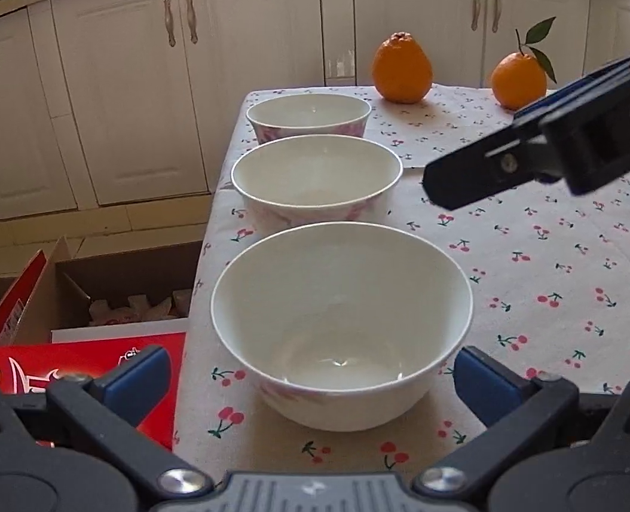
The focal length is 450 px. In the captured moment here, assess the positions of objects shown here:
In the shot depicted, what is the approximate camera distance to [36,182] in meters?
1.243

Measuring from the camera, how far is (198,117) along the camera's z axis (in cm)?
118.8

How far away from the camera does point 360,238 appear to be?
225 millimetres

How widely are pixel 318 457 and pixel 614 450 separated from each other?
13.7 centimetres

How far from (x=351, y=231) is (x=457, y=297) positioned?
6.6 centimetres

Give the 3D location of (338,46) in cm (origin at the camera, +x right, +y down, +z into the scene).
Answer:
(6.2, -56.1, 110.3)

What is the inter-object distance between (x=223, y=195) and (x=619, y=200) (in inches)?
14.29

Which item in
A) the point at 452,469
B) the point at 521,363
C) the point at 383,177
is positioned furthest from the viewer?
the point at 383,177

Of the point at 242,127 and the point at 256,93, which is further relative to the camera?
the point at 256,93

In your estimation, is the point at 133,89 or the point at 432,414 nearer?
the point at 432,414

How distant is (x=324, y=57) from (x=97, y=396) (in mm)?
1174

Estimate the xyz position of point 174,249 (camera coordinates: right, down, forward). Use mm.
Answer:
(-224, -10, 690)

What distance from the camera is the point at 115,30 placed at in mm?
1010

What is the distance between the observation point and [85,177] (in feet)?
4.116

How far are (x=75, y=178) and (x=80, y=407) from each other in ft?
4.585

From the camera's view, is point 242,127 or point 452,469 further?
point 242,127

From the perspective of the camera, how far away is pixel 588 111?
0.274ft

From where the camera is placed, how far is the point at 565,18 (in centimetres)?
105.4

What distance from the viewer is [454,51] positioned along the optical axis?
1.125 metres

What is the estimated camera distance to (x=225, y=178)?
15.57 inches

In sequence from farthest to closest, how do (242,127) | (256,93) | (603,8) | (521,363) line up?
(603,8) > (256,93) > (242,127) > (521,363)

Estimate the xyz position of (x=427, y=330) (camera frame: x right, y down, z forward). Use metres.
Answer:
(0.052, 0.035, 0.201)

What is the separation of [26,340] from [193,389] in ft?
1.590
